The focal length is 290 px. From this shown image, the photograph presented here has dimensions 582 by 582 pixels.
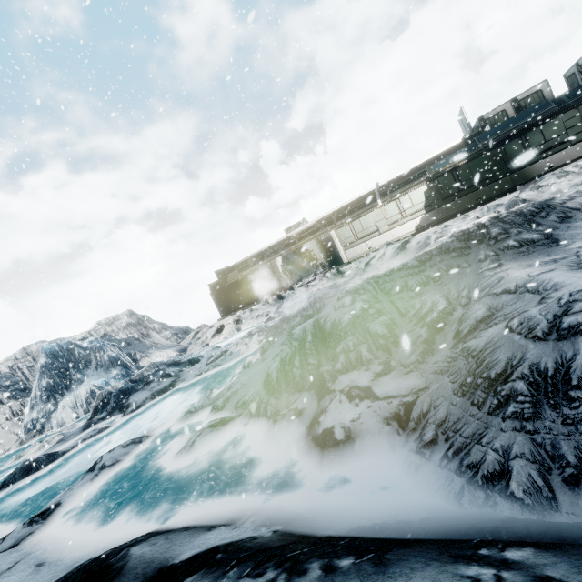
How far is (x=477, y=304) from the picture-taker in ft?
14.0

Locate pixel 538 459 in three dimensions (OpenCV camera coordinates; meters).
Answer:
(1.92, 1.31, 2.26)

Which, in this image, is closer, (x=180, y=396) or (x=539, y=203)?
(x=539, y=203)

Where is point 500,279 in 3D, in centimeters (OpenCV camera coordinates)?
(319, -17, 443)

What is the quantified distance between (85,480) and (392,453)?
6800 millimetres

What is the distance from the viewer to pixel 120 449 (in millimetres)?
6965

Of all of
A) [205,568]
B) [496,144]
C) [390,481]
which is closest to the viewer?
[205,568]

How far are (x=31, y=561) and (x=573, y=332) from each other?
7.43 m

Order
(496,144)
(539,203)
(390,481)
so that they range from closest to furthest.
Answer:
(390,481) → (539,203) → (496,144)

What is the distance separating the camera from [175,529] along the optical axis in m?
3.52

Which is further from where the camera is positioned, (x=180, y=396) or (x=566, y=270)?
(x=180, y=396)

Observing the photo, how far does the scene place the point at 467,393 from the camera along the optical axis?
3070 mm

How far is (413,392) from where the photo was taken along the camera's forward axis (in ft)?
12.2

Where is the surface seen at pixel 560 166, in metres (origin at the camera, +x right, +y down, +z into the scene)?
(14.82, -6.82, 16.00)

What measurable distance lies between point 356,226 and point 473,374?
63.7 ft

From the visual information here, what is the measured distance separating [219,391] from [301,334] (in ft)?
12.6

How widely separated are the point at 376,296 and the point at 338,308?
33.0 inches

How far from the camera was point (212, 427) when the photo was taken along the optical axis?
19.4 feet

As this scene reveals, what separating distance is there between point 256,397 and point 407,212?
18.0 metres

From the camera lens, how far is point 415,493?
9.21 feet

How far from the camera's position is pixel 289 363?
5.79 metres

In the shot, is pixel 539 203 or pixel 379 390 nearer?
pixel 379 390

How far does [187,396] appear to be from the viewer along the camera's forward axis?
10562 mm
